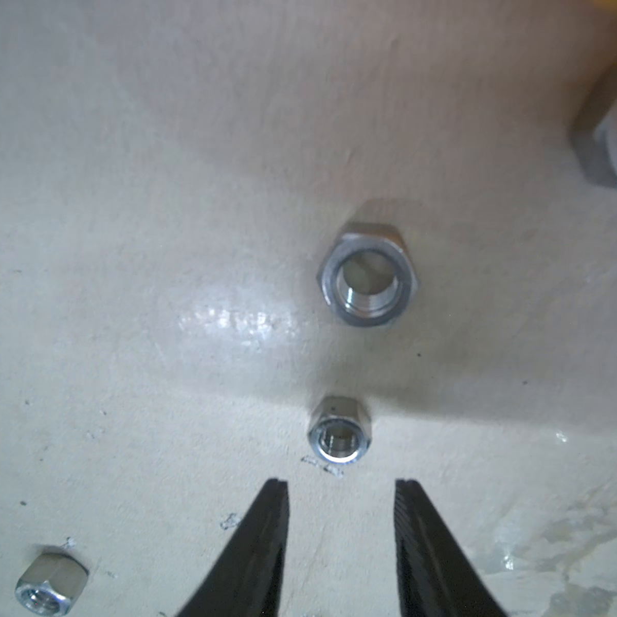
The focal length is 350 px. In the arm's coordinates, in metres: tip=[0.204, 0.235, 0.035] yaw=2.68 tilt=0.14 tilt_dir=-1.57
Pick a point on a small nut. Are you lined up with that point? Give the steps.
Small nut: pixel (339, 436)
Going straight down, the gripper lands at: (347, 452)
Error right in the image ≈ -0.003 m
Error up in the image ≈ 0.003 m
Image right, in the arm's axes = (cos(yaw), sin(yaw)) = (cos(2.68), sin(2.68)) = (-0.895, 0.445)
Image up, in the arm's axes = (-sin(yaw), cos(yaw)) = (-0.445, -0.895)
Move = error right · image right + error up · image up = -0.003 · (-0.895, 0.445) + 0.003 · (-0.445, -0.895) = (0.001, -0.004) m
Target = tip + move = (0.204, 0.235) + (0.001, -0.004) = (0.205, 0.231) m
Length of the move = √(0.001² + (-0.004)²) = 0.004 m
Lined up (within 0.02 m)? 0.004 < 0.02, so yes
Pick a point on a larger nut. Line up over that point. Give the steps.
Larger nut: pixel (367, 279)
Going straight down, the gripper lands at: (347, 452)
Error right in the image ≈ 0.005 m
Error up in the image ≈ 0.052 m
Image right, in the arm's axes = (cos(yaw), sin(yaw)) = (cos(2.68), sin(2.68)) = (-0.895, 0.445)
Image up, in the arm's axes = (-sin(yaw), cos(yaw)) = (-0.445, -0.895)
Move = error right · image right + error up · image up = 0.005 · (-0.895, 0.445) + 0.052 · (-0.445, -0.895) = (-0.028, -0.044) m
Target = tip + move = (0.204, 0.235) + (-0.028, -0.044) = (0.176, 0.191) m
Length of the move = √((-0.028)² + (-0.044)²) = 0.052 m
Lined up before the move (within 0.02 m)? 0.052 ≥ 0.02, so no
